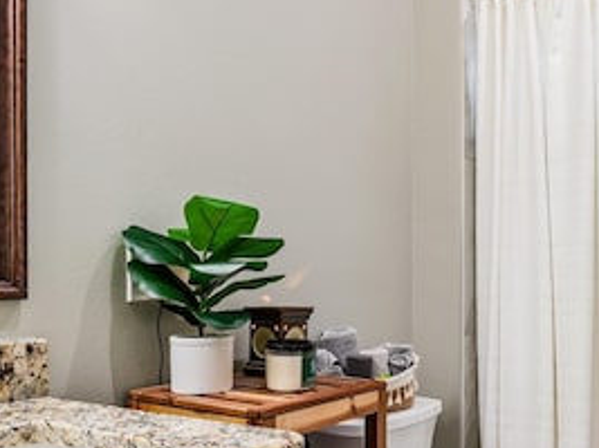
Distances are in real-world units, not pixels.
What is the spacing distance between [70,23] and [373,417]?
0.93 m

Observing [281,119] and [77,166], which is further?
[281,119]

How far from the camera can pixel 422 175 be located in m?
2.27

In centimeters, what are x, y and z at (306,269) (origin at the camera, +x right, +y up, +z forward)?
(2, -12, 182)

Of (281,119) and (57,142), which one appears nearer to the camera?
(57,142)

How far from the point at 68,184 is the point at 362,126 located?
95 cm

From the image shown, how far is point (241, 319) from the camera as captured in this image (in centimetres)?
136

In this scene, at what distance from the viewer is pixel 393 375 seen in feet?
5.26

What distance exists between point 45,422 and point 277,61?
3.43 feet

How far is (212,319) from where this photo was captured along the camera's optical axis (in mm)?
1341

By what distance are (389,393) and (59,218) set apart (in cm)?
76

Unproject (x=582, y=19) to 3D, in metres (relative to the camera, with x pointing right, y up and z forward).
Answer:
(0.85, 0.61, 2.04)

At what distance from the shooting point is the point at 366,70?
211 cm

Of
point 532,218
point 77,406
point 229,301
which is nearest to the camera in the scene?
point 77,406

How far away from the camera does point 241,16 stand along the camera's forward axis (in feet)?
5.62

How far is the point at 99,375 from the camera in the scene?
4.47 feet

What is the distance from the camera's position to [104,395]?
1.37m

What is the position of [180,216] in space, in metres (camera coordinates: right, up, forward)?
(-0.24, 0.01, 1.53)

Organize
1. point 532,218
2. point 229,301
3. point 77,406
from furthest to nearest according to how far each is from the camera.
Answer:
point 532,218 → point 229,301 → point 77,406

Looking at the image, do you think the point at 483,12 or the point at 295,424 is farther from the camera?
the point at 483,12

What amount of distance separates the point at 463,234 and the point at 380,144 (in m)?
0.38

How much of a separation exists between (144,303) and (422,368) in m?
1.09

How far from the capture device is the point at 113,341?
1.39m
